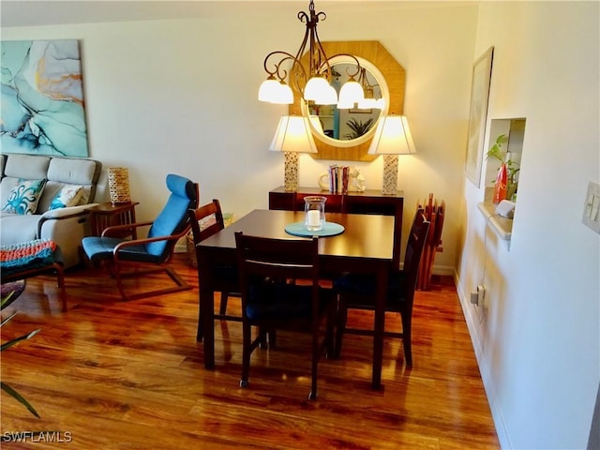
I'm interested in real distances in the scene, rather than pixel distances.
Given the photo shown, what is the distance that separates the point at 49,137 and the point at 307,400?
4087 mm

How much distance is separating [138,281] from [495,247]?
2916mm

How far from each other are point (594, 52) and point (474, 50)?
2.55 metres

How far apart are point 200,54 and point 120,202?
166 cm

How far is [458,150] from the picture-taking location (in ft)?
11.9

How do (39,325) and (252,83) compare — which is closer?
(39,325)

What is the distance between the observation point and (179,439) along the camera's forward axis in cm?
183

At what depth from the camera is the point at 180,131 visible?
4.15 m

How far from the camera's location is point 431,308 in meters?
3.14

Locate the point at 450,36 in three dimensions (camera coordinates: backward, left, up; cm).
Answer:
(-344, -127, 159)

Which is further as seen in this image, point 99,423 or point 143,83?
point 143,83

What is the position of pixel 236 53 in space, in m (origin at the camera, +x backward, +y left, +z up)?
(-3.85, 0.60, 1.61)

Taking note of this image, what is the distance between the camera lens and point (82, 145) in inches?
173

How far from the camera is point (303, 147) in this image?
11.8 feet

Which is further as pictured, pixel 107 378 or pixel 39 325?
pixel 39 325

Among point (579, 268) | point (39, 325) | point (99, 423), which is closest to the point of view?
point (579, 268)

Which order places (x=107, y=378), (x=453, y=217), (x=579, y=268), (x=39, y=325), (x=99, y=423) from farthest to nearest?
1. (x=453, y=217)
2. (x=39, y=325)
3. (x=107, y=378)
4. (x=99, y=423)
5. (x=579, y=268)

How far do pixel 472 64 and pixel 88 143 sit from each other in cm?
389

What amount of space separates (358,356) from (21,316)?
8.03 ft

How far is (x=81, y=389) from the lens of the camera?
2.15 m

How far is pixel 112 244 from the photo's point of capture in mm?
3416

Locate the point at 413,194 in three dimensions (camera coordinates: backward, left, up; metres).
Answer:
(-3.81, -1.06, 0.28)

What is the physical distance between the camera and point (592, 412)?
1027 millimetres
